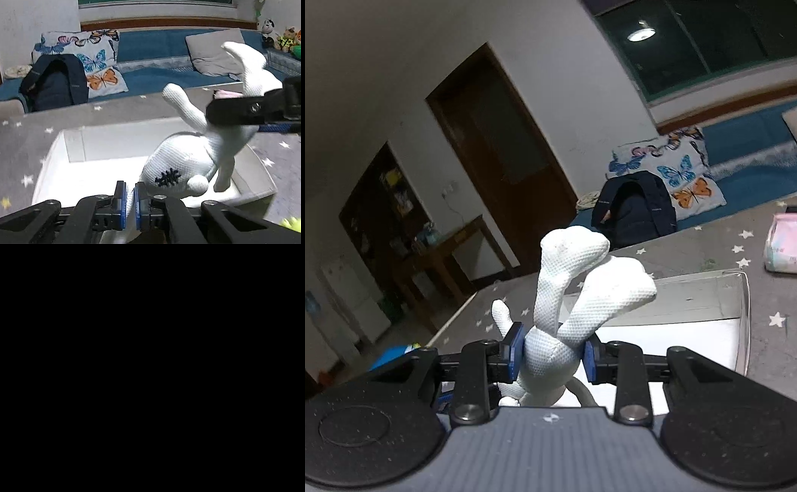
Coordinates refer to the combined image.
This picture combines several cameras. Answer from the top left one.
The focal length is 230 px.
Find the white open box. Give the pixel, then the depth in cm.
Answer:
[78,148], 38.1 cm

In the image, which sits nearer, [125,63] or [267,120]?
[267,120]

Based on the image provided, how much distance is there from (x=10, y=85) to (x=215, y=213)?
1.43 m

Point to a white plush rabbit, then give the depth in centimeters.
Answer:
(191,161), 14.9 centimeters

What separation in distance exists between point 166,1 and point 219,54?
39.08 inches

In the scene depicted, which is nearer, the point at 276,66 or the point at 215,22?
the point at 276,66

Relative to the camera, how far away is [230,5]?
2.69 m

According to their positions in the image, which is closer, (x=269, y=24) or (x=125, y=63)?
(x=125, y=63)

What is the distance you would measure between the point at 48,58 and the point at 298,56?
2093 millimetres

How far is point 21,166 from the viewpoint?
386mm

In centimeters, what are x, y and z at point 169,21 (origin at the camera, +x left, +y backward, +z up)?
(-21.8, -226.7, 104.9)

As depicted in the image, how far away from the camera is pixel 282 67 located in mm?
2003

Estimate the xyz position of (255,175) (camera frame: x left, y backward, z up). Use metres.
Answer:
(-0.144, -0.287, -0.070)

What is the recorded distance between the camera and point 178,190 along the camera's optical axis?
0.500 ft

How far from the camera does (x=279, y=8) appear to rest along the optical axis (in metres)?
2.05

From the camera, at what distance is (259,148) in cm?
43.3

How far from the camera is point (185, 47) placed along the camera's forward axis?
6.704 ft

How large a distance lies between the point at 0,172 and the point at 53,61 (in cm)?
97.1

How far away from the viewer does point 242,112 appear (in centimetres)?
12.4
